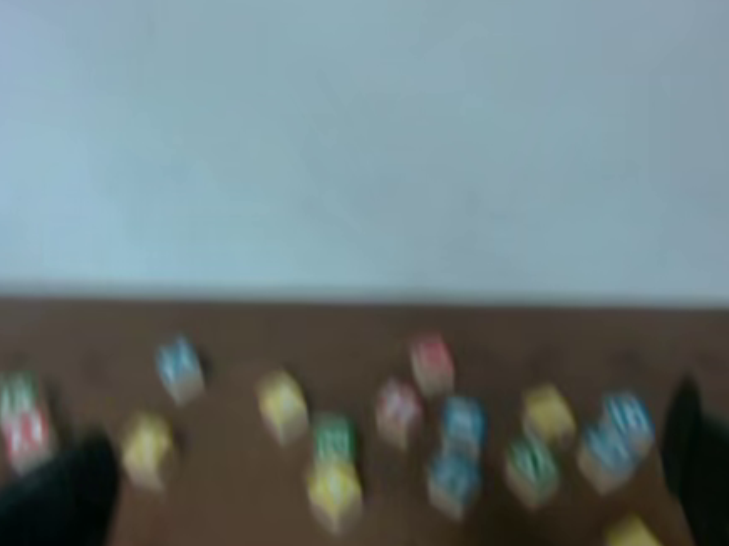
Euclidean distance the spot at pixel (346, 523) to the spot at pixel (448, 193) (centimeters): 30.0
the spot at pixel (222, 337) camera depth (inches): 22.6
